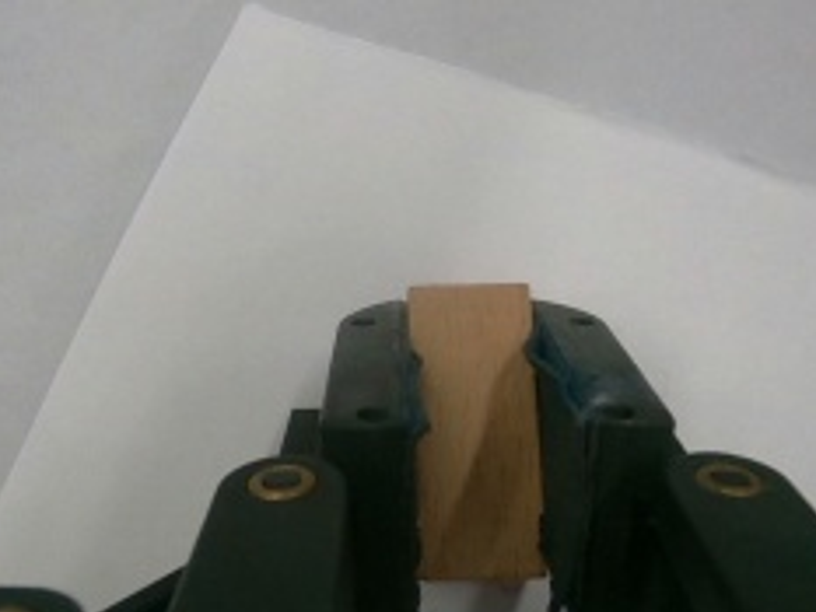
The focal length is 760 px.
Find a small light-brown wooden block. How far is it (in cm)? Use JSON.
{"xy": [467, 319], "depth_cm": 9.8}
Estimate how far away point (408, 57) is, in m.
0.126
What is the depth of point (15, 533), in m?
0.109
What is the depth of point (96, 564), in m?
0.108
